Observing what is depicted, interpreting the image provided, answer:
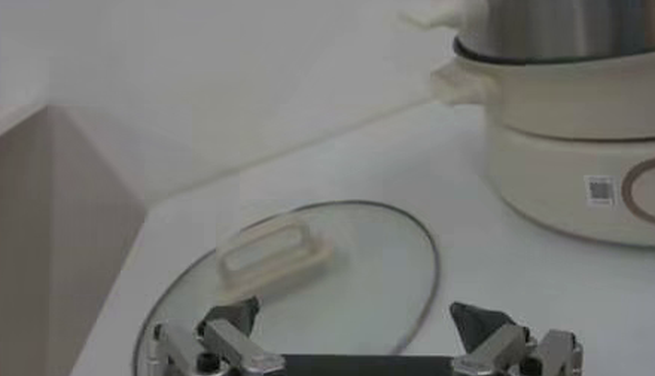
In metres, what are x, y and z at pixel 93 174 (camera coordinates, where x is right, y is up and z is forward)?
(-0.347, 0.020, 0.728)

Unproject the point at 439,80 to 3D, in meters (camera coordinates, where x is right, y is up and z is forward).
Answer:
(0.090, 0.085, 0.388)

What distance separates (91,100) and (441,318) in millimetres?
569

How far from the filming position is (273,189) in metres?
0.638

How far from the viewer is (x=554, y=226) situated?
0.371 metres

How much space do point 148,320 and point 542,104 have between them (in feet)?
1.295

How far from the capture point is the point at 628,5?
0.833 ft

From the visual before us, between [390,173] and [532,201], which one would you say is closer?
[532,201]

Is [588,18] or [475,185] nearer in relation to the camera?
[588,18]

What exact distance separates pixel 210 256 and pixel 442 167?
0.896 ft

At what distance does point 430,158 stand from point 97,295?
59.9cm

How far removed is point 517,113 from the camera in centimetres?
34.5

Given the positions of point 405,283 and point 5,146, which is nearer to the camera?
point 405,283

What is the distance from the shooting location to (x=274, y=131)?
2.390 ft

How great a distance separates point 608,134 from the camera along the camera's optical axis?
0.989 feet

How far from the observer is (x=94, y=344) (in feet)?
1.545

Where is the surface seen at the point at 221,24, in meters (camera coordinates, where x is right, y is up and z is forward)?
(-0.142, 0.219, 0.657)

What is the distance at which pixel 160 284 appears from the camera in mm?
525

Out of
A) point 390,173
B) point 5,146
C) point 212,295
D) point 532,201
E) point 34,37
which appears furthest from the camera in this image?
point 5,146

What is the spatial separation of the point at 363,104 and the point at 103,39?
366 millimetres

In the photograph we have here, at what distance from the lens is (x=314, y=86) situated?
2.314 ft

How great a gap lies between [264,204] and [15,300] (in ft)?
1.635

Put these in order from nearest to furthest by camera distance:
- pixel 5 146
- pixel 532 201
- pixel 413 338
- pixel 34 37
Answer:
1. pixel 413 338
2. pixel 532 201
3. pixel 34 37
4. pixel 5 146
